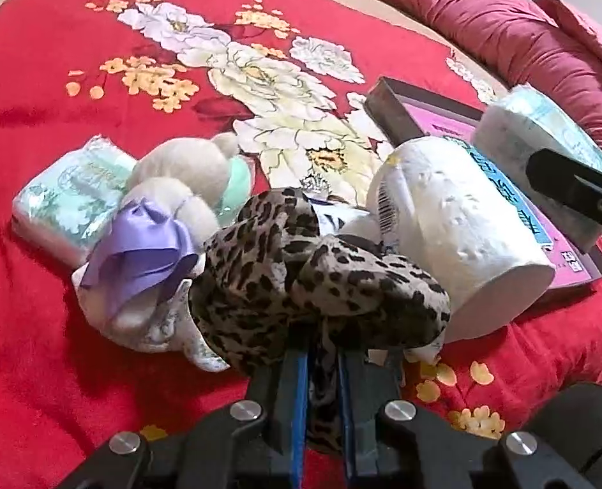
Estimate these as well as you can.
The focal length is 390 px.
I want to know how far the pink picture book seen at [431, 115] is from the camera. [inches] 18.8 in
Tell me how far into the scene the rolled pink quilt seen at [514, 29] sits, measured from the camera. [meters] 0.860 m
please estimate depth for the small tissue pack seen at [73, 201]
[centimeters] 17.4 cm
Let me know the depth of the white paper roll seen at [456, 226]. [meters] 0.219 m
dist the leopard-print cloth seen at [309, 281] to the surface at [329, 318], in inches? 0.5 in
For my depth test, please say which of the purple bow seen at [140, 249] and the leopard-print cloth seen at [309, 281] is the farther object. the purple bow
